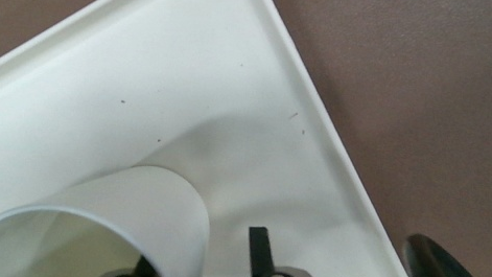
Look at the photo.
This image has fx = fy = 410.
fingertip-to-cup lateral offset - Left: 7 cm
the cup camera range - 15 cm
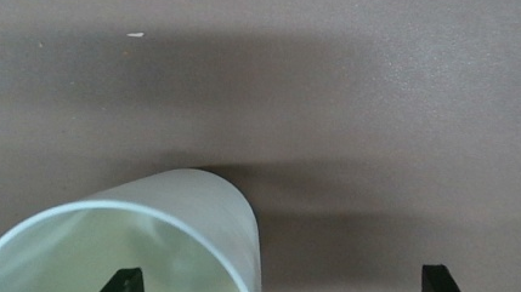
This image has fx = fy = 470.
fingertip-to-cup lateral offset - Left: 2 cm
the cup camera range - 11 cm
